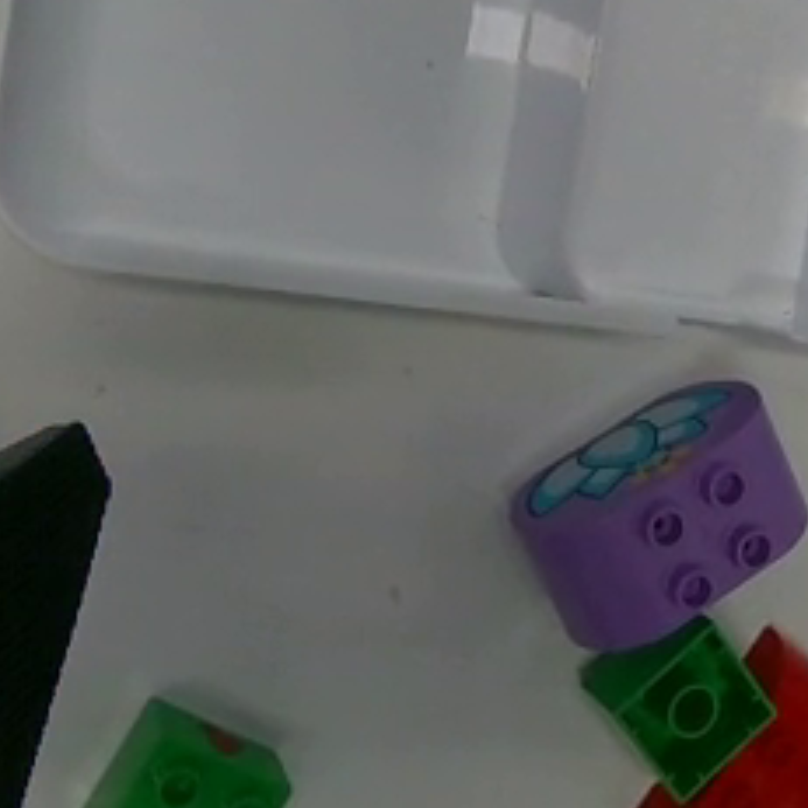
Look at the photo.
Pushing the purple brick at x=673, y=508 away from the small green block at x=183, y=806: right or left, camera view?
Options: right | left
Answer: right
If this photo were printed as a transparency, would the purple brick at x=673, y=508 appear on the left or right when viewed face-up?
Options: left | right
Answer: right
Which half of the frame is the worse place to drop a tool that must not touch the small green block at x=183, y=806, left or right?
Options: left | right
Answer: left
